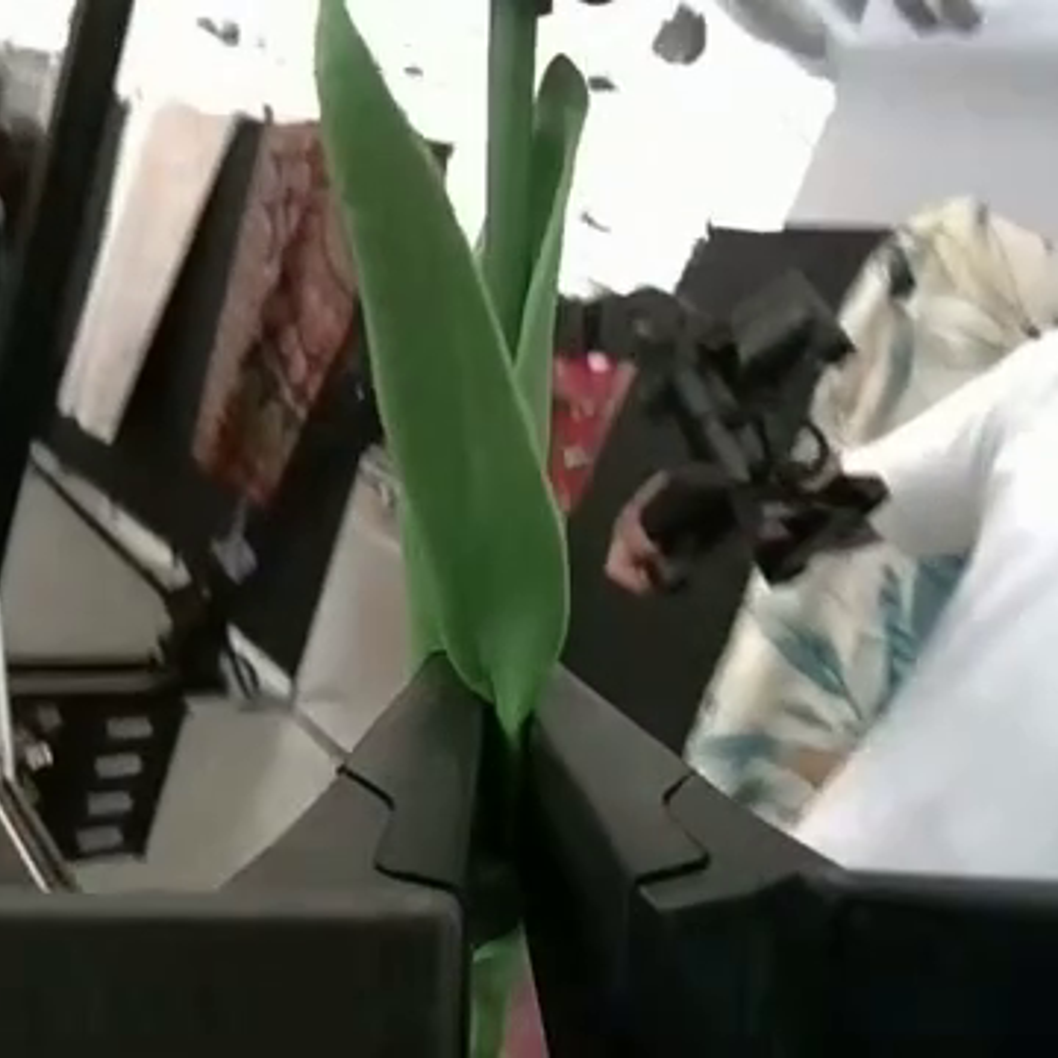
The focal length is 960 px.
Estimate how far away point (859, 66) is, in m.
3.775
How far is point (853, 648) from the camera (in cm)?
198.3
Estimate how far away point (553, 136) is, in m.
0.110
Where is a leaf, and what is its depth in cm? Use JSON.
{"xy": [489, 562], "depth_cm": 9.5}
